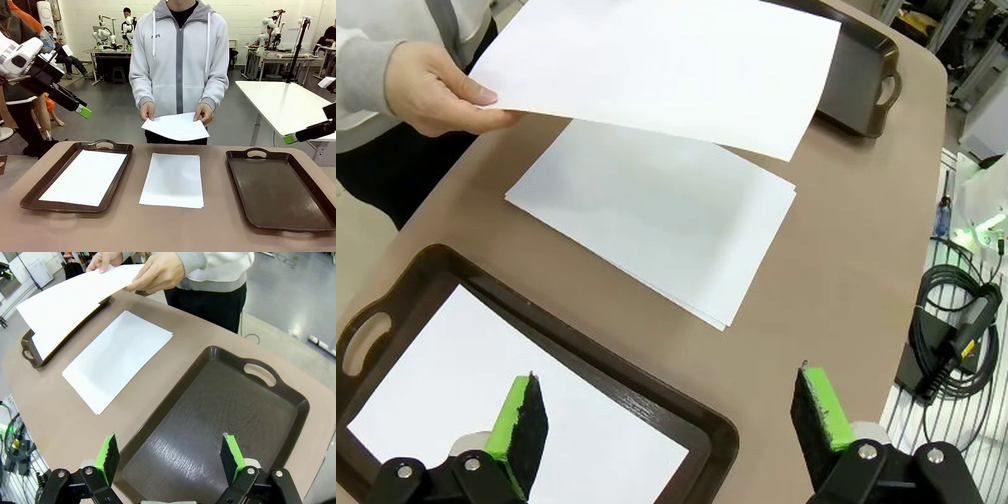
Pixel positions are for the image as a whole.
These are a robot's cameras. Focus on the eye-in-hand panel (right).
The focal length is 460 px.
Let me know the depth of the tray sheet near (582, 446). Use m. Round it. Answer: It's about 0.41 m away.
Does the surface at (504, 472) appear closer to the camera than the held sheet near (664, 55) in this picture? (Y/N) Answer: Y.
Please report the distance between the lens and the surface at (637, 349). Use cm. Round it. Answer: Roughly 46 cm.
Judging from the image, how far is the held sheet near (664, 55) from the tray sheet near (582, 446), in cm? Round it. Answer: About 37 cm.
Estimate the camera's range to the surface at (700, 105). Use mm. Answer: The camera is 340 mm from the surface at (700, 105).
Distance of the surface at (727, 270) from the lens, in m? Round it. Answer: Roughly 0.51 m from the viewpoint.
